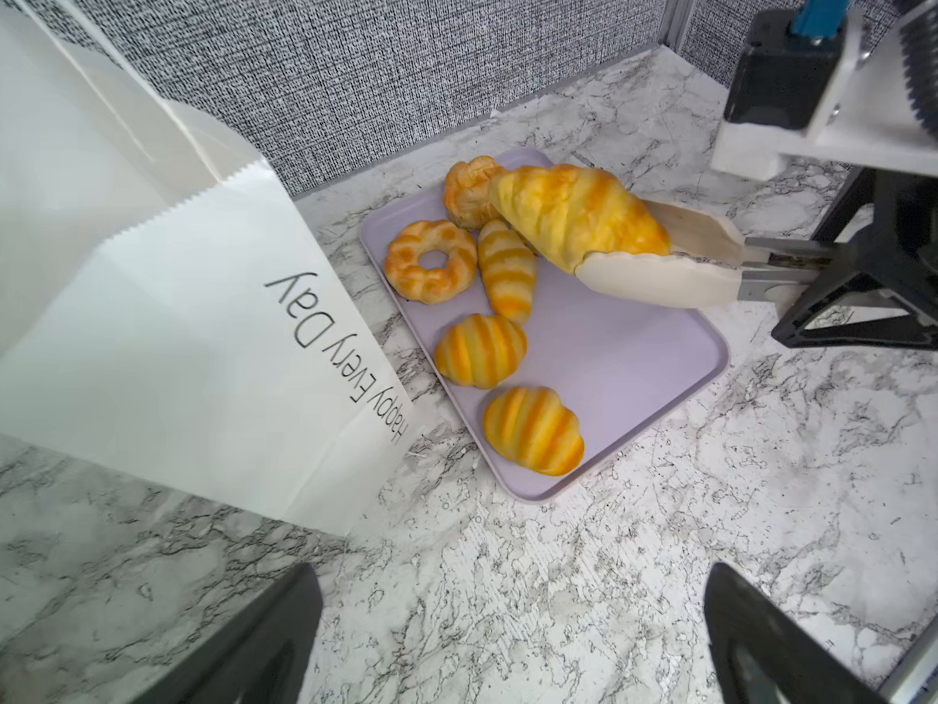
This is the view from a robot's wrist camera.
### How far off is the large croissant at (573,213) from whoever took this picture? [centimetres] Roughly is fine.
about 23 centimeters

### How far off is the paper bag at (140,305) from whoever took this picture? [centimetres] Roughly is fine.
about 13 centimeters

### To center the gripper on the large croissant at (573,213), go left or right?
right

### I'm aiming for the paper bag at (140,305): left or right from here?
left

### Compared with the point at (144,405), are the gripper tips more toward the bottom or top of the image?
bottom

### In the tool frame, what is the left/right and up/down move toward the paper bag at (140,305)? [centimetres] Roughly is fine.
left by 12 centimeters, then up by 5 centimeters

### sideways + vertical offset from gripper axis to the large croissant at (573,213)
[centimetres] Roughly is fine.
right by 4 centimeters, then up by 6 centimeters

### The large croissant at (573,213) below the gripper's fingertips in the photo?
no

